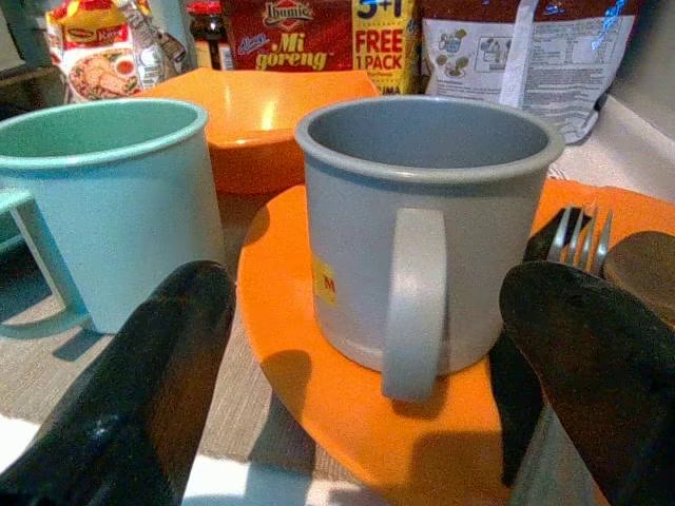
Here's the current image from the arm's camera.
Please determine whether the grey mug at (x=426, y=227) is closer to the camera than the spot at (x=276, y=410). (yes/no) yes
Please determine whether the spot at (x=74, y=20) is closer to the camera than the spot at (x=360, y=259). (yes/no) no
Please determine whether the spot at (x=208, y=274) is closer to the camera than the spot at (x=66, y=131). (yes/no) yes
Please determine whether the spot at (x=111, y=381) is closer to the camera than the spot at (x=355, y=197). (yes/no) yes
